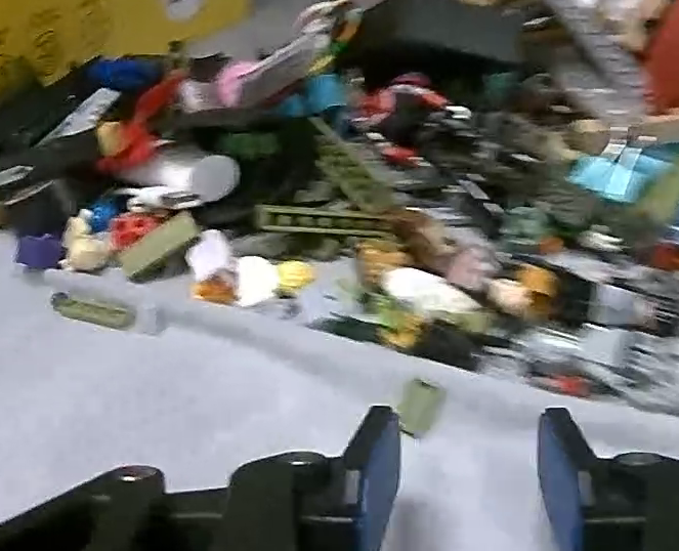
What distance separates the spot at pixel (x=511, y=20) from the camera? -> Approx. 0.320 metres
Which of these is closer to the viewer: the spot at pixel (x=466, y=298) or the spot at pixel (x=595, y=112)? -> The spot at pixel (x=466, y=298)
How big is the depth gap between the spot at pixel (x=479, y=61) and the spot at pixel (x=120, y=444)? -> Approx. 0.111 metres
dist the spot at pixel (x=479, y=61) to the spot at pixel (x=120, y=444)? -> Approx. 0.220 metres
